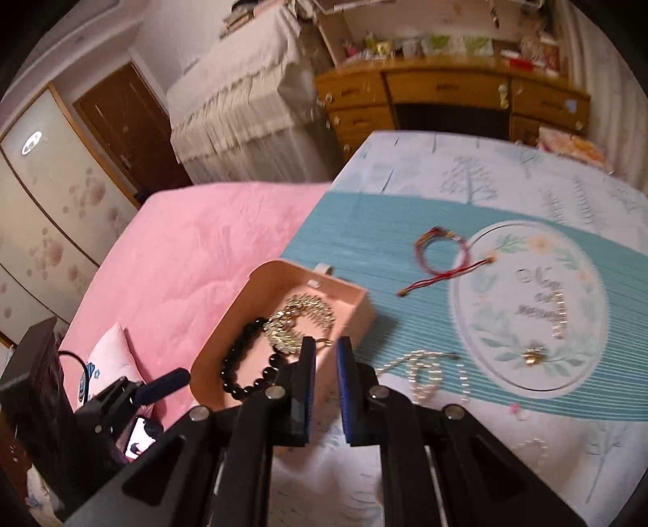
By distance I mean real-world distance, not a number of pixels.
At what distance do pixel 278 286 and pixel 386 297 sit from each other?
0.127 metres

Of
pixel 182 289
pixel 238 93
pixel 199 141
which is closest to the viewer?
pixel 182 289

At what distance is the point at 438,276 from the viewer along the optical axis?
0.771ft

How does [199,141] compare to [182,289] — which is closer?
[182,289]

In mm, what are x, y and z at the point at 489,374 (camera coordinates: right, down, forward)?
(142, 92, 161)

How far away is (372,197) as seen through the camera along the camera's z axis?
0.348 m

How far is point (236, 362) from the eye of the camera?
259 mm

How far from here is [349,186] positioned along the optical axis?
0.386m

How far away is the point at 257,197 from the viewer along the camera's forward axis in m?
0.735

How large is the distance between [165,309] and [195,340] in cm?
20.3

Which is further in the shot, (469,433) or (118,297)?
(118,297)

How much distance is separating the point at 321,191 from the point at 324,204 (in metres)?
0.270

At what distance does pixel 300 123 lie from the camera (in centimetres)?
109.4

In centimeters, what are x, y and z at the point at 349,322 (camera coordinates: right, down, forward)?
(2.1, 4.8, 19.6)

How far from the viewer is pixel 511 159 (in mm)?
301

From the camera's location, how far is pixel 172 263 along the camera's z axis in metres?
0.723

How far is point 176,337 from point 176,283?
19.6cm

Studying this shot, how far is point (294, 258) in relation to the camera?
0.330m

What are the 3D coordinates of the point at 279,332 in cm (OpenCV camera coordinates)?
(-4.5, 6.9, 24.0)

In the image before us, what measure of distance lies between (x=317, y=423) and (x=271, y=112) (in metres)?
1.295

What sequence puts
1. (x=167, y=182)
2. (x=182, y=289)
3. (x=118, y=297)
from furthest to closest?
(x=167, y=182) > (x=118, y=297) > (x=182, y=289)

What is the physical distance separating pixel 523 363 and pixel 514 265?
4.18 inches

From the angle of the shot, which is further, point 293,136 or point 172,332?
point 293,136
